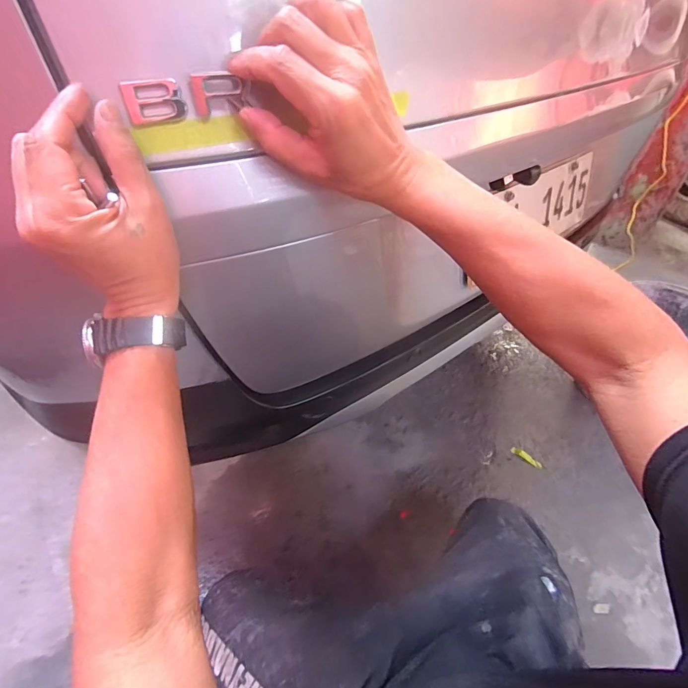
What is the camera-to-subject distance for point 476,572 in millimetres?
592

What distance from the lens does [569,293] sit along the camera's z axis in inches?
10.75

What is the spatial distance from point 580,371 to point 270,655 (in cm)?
55.9

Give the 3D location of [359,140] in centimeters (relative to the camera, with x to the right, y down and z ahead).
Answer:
(1.0, -13.4, 24.6)

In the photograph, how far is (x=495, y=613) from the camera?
0.530m

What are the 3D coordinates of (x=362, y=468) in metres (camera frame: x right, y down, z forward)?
(0.051, 0.341, 1.026)

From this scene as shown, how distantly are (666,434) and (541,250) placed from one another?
0.145 metres

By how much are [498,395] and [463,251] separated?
1.035 meters

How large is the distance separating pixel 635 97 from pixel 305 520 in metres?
1.395

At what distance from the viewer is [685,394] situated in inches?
9.70

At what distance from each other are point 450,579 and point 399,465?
1.502ft

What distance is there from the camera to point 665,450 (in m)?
0.234

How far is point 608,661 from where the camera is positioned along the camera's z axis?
2.362 ft

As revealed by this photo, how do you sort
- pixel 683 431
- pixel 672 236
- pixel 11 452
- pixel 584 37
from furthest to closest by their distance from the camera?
pixel 672 236, pixel 11 452, pixel 584 37, pixel 683 431

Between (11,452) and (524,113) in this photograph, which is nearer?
(11,452)

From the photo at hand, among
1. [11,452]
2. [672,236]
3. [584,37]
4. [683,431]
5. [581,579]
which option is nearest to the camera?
[683,431]

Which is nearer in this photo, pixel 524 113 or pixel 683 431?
pixel 683 431

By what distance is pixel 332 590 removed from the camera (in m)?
0.820

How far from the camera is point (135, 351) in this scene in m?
0.266

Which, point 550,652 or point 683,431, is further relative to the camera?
point 550,652

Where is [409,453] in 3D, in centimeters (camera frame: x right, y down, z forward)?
(19.0, 31.9, 108.7)

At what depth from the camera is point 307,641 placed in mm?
547

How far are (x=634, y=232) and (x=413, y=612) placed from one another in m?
2.054
